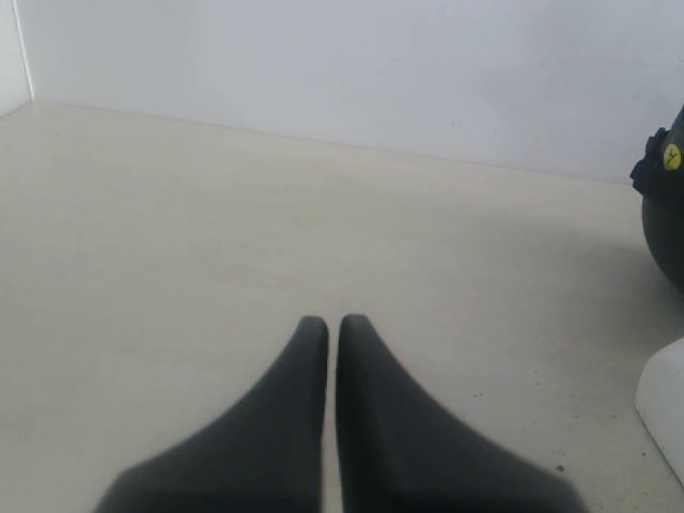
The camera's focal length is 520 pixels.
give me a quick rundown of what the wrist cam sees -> A mostly empty pale surface with a whitish wall behind it. The dark gripper fingers come in from the bottom, out of focus. At the right edge there's a dark rounded object with a yellow spot, and a white object below it, both cut off by the frame.
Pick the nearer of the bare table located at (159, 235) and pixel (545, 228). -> bare table located at (159, 235)
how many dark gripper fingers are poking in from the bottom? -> two
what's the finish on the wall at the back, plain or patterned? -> plain, no pattern
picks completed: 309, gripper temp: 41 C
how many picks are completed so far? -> 309 picks
